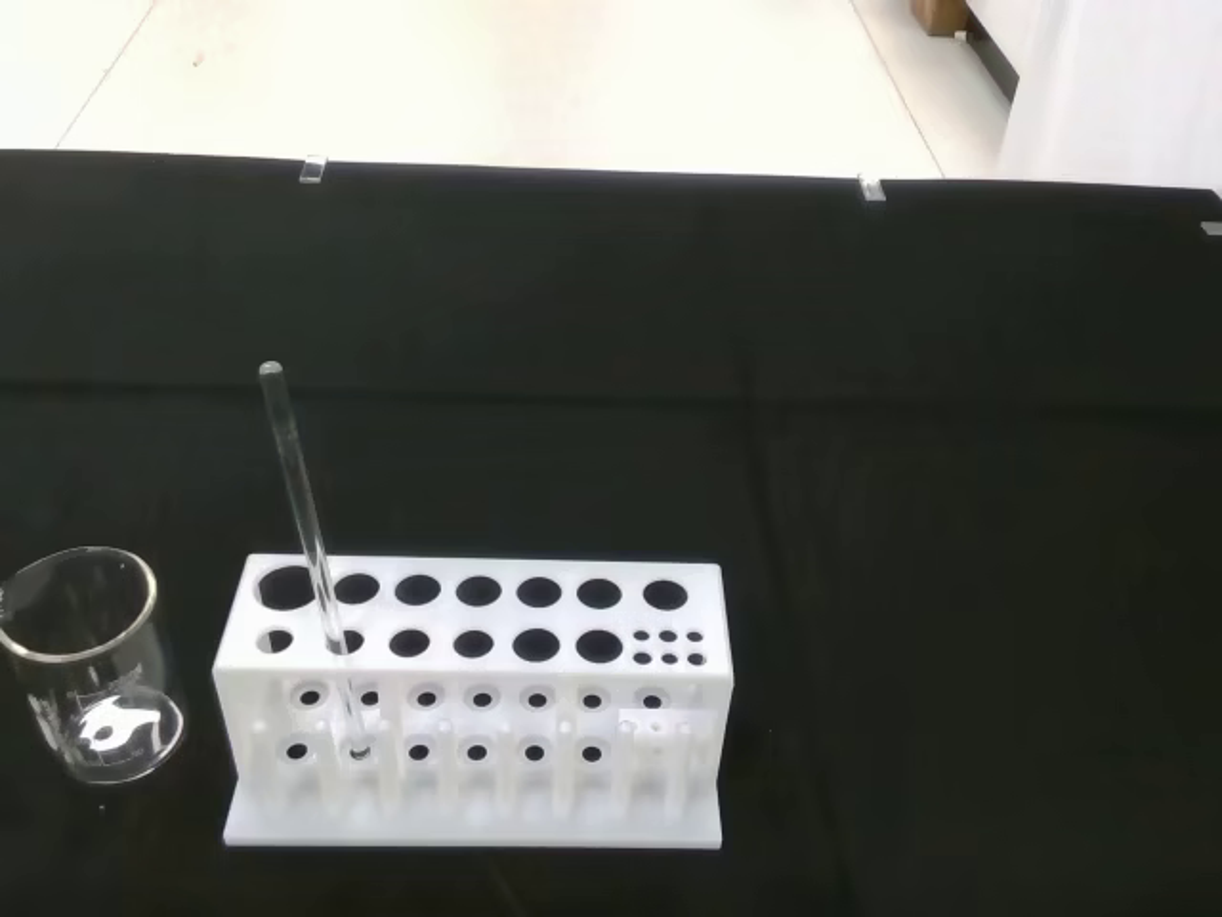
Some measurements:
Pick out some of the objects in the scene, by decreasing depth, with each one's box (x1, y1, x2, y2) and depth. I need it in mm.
white test tube rack: [214, 554, 733, 848], 606 mm
glass beaker: [0, 546, 183, 783], 558 mm

